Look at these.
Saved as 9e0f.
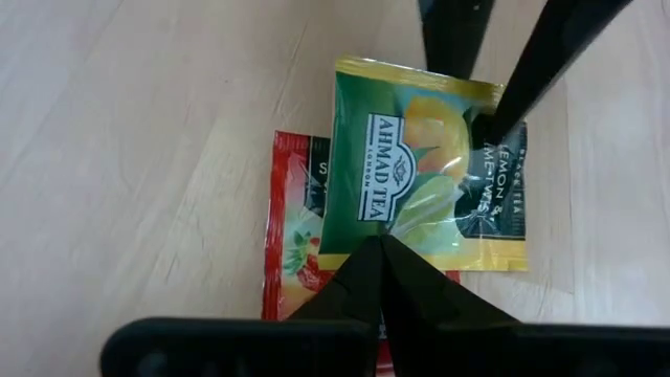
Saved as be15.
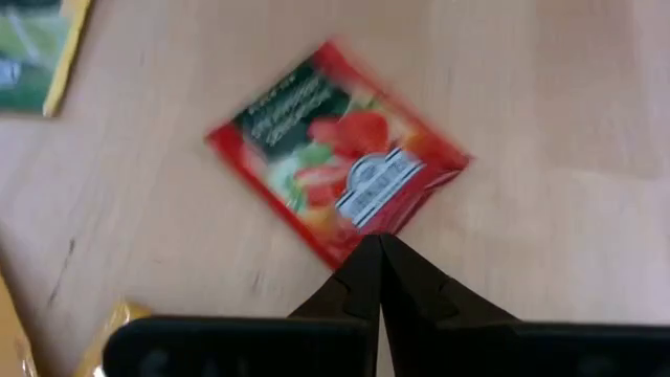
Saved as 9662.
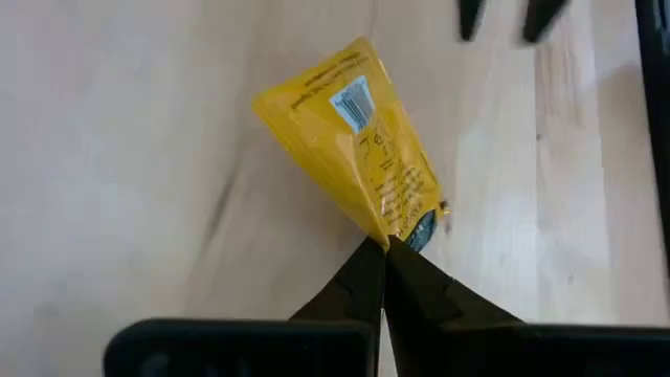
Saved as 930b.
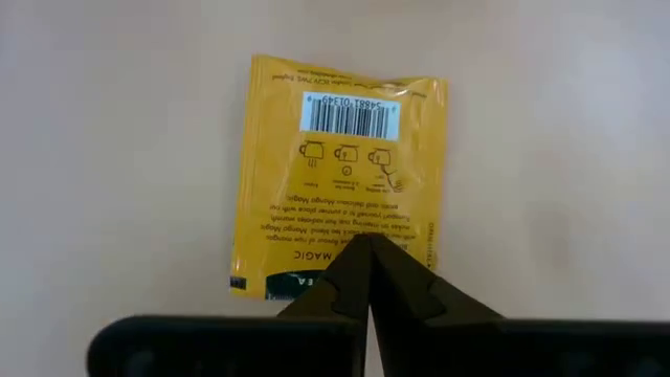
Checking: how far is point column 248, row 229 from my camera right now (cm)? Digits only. 10.4
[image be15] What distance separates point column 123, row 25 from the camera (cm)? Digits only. 14.6
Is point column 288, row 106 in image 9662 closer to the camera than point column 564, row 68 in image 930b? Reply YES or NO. YES
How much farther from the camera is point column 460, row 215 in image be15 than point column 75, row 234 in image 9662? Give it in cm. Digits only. 2.6
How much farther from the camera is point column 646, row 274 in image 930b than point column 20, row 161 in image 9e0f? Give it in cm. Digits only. 3.2
